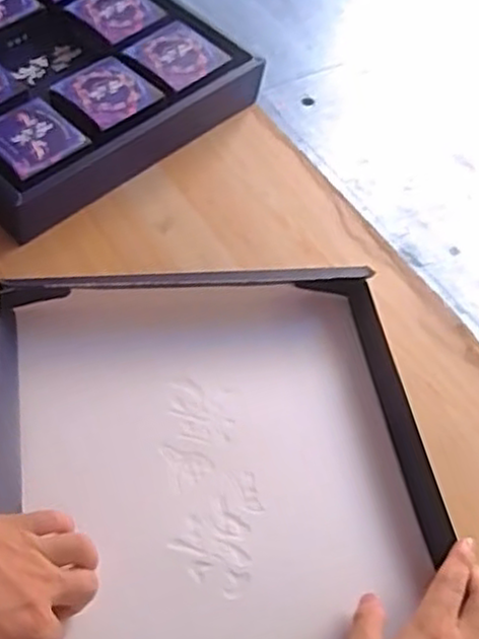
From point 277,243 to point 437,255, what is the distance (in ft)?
4.357

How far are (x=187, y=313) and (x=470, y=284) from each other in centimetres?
141.6

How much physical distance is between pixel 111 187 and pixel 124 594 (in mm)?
412

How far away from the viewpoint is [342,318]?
69.9 cm

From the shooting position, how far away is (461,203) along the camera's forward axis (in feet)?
7.126

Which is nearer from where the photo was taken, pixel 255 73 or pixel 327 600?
pixel 327 600

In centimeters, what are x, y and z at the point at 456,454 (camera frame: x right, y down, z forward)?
(18.1, 11.8, 63.2)

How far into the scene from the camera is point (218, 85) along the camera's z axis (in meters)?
0.785

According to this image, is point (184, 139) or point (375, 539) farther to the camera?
point (184, 139)

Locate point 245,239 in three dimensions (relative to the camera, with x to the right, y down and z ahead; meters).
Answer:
(0.002, -0.079, 0.732)

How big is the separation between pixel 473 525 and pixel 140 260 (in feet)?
1.248

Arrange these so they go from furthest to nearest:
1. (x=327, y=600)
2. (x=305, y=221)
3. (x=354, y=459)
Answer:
(x=305, y=221) > (x=354, y=459) > (x=327, y=600)

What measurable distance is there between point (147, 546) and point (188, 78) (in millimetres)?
505

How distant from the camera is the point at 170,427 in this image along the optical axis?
0.584 metres

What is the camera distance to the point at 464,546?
534 millimetres

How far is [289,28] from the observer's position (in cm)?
247.8

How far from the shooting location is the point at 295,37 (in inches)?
96.24

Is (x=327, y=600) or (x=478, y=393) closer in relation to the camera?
(x=327, y=600)

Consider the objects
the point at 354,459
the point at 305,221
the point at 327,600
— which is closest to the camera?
the point at 327,600

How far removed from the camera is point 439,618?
0.474 m

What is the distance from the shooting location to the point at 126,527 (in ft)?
1.744

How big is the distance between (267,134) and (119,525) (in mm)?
492

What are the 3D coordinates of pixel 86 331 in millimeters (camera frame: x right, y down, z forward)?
(-142, 11, 633)
